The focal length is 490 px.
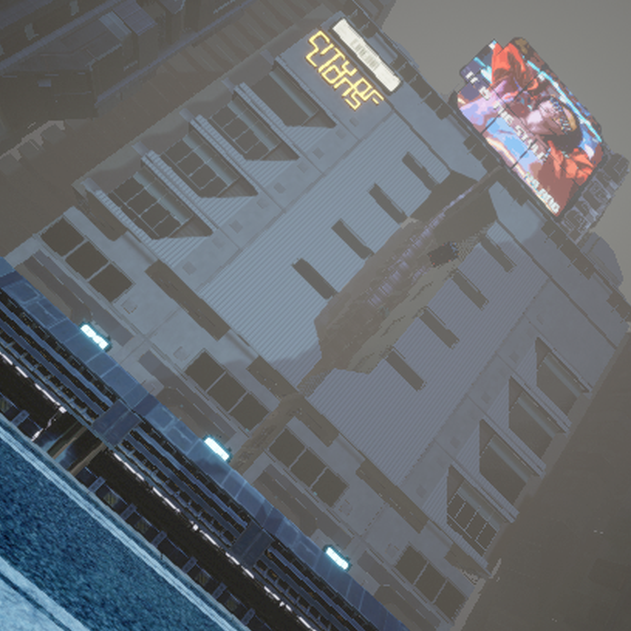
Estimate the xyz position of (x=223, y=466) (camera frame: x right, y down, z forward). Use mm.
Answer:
(-3187, 5289, 17133)

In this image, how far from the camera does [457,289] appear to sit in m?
52.2

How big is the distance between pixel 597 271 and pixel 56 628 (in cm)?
6654

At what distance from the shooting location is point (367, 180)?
170 ft

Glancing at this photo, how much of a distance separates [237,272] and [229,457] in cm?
2875

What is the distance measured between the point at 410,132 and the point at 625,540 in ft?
148

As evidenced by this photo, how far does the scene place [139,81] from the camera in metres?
46.9

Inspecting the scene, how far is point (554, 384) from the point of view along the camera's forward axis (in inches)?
2134

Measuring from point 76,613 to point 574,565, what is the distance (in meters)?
58.6

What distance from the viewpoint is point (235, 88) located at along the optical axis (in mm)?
49522

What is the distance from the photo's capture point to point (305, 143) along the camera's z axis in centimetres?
5060

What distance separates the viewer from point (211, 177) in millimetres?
47314

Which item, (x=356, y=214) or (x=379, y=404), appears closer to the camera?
(x=379, y=404)

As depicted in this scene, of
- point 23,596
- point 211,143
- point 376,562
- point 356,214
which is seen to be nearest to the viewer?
point 23,596

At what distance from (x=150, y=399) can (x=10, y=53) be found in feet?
115

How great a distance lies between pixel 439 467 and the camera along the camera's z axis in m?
47.0

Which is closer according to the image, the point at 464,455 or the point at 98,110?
the point at 98,110

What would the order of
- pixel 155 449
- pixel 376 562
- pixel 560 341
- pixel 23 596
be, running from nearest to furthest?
pixel 23 596 → pixel 155 449 → pixel 376 562 → pixel 560 341

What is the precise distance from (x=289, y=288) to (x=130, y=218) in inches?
597

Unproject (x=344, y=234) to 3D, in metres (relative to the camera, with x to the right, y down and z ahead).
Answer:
(2.94, -8.04, 49.98)

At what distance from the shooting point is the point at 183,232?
148 ft

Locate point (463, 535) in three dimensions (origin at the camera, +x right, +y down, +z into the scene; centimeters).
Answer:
(1441, 2149, 4683)
